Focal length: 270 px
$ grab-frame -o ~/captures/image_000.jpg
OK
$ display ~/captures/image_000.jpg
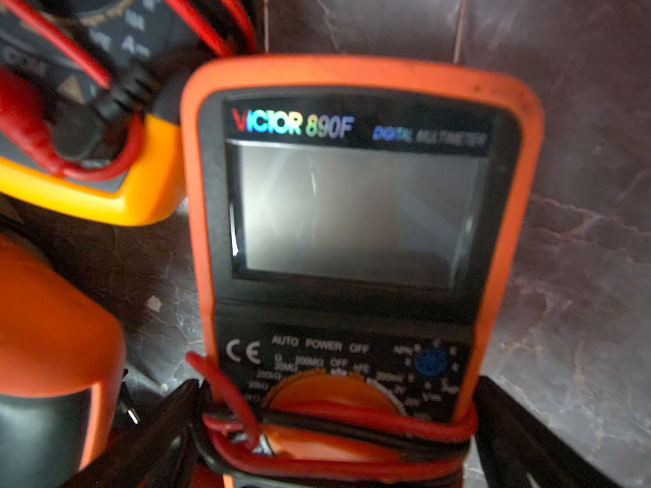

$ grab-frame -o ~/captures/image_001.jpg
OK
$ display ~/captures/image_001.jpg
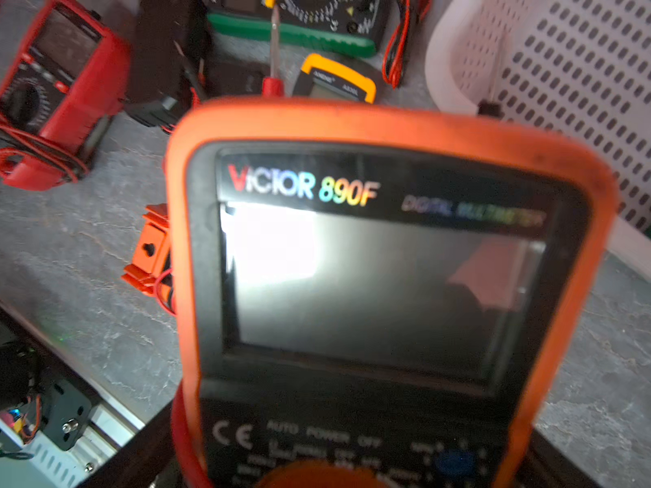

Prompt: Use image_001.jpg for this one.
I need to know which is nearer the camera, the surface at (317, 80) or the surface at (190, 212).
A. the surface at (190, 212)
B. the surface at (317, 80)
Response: A.

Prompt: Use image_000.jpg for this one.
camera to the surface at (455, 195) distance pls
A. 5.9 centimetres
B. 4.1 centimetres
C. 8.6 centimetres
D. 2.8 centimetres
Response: A.

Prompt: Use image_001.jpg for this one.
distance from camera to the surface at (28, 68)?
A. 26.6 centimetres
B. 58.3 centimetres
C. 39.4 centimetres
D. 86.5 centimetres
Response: A.

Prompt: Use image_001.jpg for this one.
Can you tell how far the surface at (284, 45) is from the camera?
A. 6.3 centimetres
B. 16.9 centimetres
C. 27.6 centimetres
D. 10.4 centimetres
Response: C.

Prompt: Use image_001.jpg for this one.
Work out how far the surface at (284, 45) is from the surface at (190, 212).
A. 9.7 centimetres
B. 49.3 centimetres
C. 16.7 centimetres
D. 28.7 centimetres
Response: D.

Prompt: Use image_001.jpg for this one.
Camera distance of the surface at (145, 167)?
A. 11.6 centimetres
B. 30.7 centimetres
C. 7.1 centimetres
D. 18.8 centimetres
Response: B.

